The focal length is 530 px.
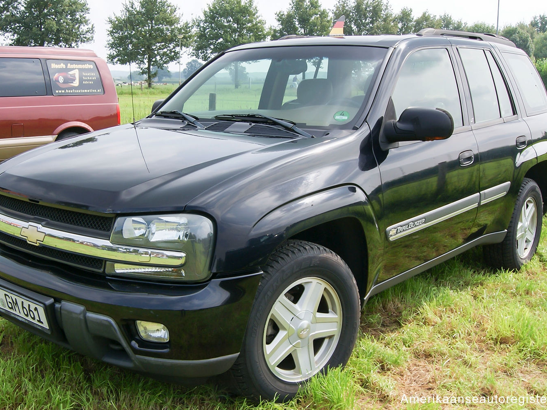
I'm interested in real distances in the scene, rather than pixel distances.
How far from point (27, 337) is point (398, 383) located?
76.5 inches

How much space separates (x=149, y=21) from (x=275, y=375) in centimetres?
5517

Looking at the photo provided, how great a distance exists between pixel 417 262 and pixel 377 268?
1.49 ft

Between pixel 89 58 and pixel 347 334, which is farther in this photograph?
pixel 89 58

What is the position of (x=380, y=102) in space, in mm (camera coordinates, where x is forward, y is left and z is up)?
(2786, -562, 538)

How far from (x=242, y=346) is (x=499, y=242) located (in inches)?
101

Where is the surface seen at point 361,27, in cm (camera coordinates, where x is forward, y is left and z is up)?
(7979, -1324, 2659)

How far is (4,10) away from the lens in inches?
1808

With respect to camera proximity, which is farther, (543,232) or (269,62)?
(543,232)

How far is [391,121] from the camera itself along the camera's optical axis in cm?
270

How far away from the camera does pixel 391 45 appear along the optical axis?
3018 mm

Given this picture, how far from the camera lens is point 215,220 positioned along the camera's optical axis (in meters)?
1.94

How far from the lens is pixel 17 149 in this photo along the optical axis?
7624 millimetres

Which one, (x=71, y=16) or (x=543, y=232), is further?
(x=71, y=16)

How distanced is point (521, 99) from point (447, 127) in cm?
184

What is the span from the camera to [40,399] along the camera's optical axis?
2.29 metres

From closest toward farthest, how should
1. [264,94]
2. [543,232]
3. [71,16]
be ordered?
[264,94], [543,232], [71,16]

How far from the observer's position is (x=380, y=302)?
347cm

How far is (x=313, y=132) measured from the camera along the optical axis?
272 centimetres

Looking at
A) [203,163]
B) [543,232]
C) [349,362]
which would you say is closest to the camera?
[203,163]

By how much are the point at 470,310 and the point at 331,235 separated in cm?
133

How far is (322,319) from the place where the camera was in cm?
241

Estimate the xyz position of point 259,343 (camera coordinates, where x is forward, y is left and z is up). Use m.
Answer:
(2.11, 0.06, -0.55)
